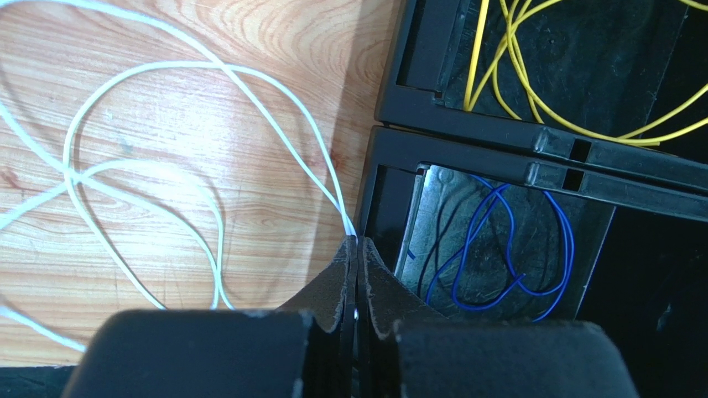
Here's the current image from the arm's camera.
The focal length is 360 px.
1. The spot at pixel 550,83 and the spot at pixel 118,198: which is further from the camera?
the spot at pixel 550,83
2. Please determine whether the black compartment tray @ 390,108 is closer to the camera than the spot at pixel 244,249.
yep
